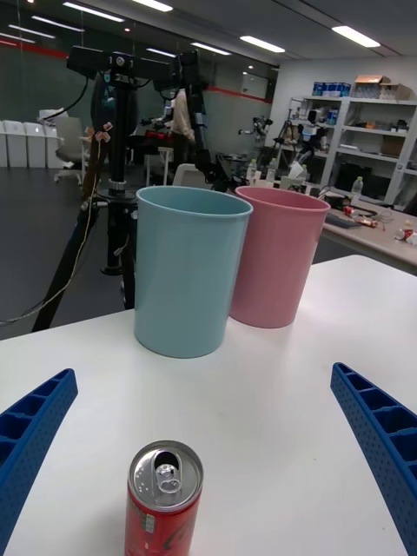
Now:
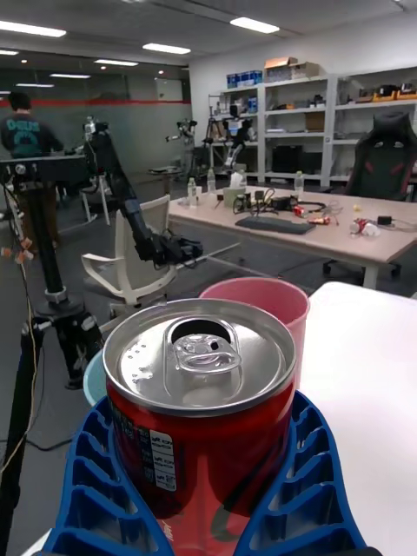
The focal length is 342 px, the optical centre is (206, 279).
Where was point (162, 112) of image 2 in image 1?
[241, 105]
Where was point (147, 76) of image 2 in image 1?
[236, 69]
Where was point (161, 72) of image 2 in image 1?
[250, 67]
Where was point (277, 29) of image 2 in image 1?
[378, 45]
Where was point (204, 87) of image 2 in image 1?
[289, 90]
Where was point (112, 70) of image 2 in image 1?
[204, 55]
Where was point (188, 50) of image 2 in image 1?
[283, 50]
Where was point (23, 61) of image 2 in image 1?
[127, 29]
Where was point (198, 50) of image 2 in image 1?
[293, 52]
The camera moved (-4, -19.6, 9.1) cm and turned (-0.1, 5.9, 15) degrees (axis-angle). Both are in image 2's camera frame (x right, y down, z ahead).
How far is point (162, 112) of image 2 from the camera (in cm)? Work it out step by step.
Same point in image 1: (241, 105)
Lens distortion: small
Corrected for the turn = (241, 105) rotated by (0.1, -5.9, -15) degrees = (160, 105)
Parallax in y = 105 - 112 = -7 px, too small to triangulate
Depth ≈ 742.2 cm
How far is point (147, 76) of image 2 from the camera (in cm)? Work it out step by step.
Same point in image 1: (236, 69)
Lens distortion: small
Corrected for the turn = (236, 69) rotated by (0.1, -5.9, -15) degrees = (145, 71)
Parallax in y = 71 - 76 = -5 px, too small to triangulate
Depth ≈ 711.4 cm
